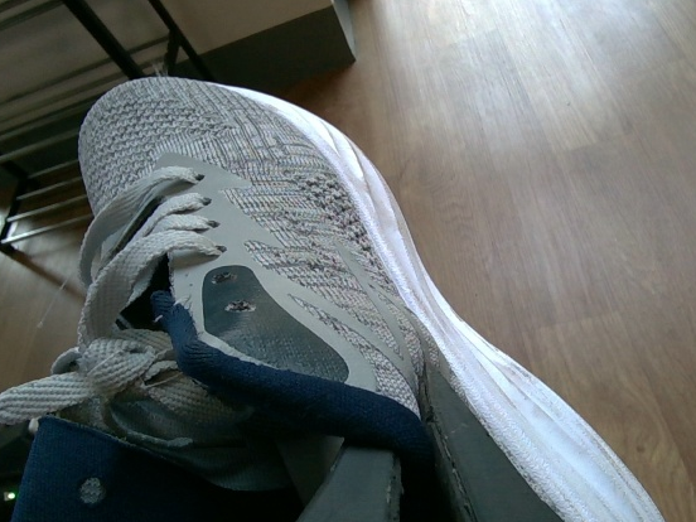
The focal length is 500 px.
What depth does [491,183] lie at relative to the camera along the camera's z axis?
0.717 metres

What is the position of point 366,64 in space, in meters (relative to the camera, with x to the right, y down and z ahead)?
(0.036, -0.384, 0.986)

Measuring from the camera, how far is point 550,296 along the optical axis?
0.599 metres

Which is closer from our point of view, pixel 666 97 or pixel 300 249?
pixel 300 249

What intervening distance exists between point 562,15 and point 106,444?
1.004 m

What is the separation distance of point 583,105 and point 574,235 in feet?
0.783

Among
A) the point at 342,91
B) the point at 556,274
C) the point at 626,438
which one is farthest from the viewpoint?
the point at 342,91

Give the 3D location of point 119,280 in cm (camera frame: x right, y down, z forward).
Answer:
(-4.8, 0.4, 10.8)

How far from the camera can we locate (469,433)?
7.3cm

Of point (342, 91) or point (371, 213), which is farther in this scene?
point (342, 91)

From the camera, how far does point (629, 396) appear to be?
0.513 metres

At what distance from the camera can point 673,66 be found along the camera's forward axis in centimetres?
73.2

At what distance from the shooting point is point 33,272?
955mm

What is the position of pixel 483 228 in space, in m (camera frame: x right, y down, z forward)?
(0.186, -0.044, 0.681)

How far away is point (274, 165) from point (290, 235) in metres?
0.038

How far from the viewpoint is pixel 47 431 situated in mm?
101

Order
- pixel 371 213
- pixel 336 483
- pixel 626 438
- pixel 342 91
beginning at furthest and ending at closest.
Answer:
pixel 342 91, pixel 626 438, pixel 371 213, pixel 336 483

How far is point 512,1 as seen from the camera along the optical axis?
949 millimetres

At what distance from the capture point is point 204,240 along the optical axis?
109 mm

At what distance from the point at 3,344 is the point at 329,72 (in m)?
0.770

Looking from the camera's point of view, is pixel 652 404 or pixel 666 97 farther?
pixel 666 97

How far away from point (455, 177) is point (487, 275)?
176 mm

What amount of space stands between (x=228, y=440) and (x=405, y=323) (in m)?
0.042
